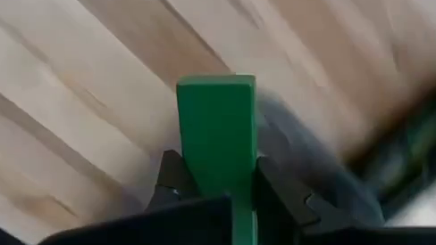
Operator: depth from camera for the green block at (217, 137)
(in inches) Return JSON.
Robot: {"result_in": 3.6}
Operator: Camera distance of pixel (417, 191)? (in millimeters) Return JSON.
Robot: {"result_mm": 255}
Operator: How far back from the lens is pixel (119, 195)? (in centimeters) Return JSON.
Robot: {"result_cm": 24.7}
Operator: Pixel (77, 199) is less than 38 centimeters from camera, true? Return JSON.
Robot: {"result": true}
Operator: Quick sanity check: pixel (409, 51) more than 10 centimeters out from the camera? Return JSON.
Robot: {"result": true}
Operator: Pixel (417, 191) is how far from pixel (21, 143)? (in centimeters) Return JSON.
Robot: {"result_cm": 33.4}
